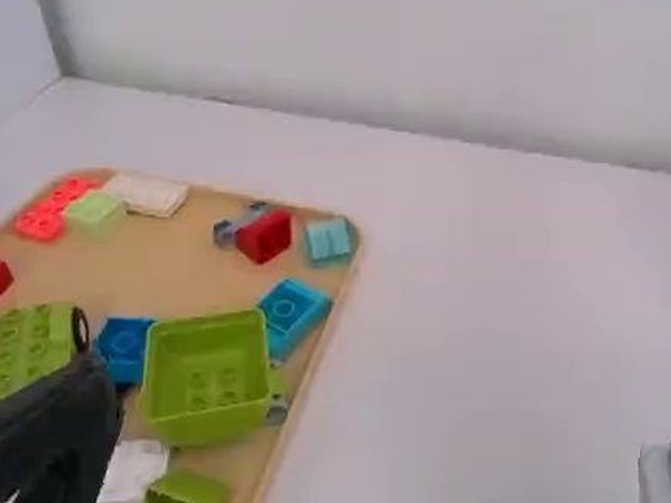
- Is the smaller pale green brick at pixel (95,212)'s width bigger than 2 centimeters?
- Yes
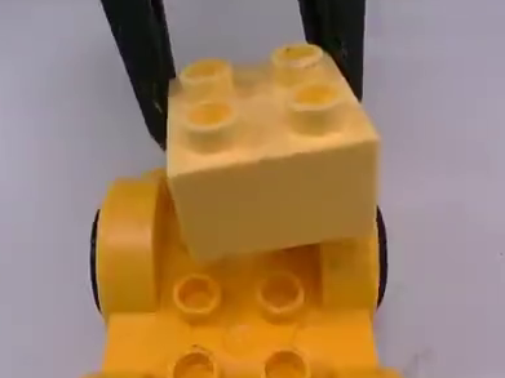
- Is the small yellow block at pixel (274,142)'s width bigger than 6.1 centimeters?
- No
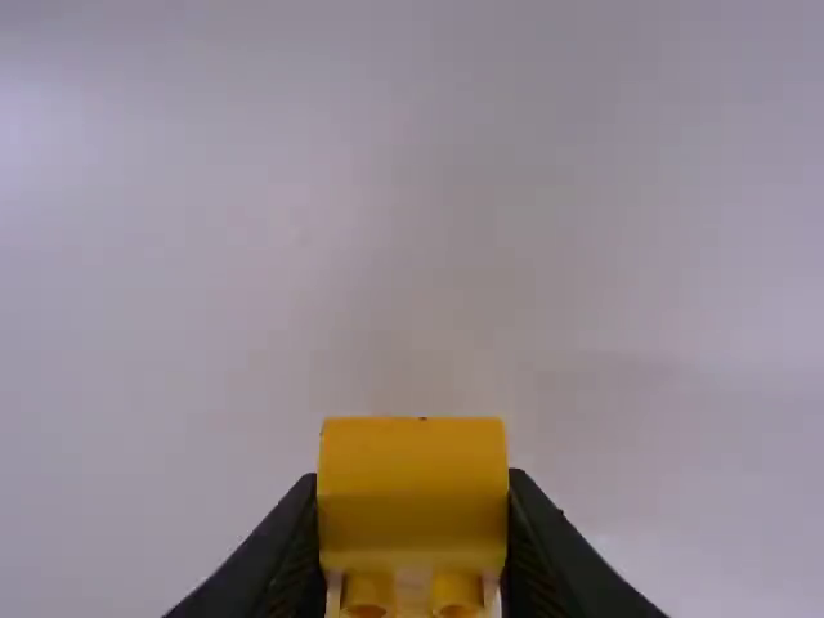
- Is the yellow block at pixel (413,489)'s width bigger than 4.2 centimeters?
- No
